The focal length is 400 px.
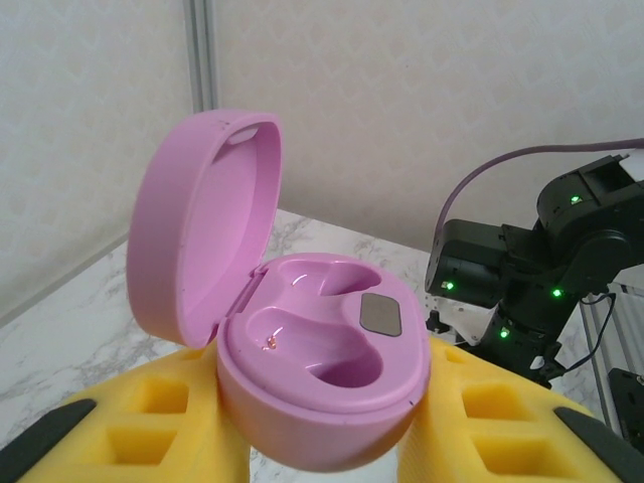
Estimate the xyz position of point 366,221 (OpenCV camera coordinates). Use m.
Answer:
(0.096, -0.039, 0.793)

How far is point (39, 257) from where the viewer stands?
0.542m

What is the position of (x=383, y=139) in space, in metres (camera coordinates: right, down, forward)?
(0.113, -0.178, 0.690)

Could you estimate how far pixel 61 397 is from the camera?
41.5 cm

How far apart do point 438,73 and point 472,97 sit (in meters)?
0.063

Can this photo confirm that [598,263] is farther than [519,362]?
No

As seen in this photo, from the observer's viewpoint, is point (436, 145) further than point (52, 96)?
Yes

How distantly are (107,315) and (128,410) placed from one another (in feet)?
1.695

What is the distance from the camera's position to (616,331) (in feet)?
1.872

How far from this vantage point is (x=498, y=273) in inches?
13.09

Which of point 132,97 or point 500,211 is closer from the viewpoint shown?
point 132,97

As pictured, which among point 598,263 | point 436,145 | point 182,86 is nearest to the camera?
point 598,263

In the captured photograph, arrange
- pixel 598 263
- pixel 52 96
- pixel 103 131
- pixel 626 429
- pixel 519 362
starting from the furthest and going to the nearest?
1. pixel 103 131
2. pixel 52 96
3. pixel 626 429
4. pixel 519 362
5. pixel 598 263

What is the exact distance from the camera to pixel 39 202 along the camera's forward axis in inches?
20.31

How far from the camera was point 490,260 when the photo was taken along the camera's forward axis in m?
0.329

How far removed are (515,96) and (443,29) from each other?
0.144 meters

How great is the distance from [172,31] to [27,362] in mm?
536

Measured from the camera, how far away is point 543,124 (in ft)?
1.912

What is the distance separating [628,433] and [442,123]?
0.474 m

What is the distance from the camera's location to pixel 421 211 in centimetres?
73.6

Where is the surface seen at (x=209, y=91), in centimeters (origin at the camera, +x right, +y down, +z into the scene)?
(-21.1, -29.0, 75.8)

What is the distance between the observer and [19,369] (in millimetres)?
437

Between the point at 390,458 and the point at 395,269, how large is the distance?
1.015ft
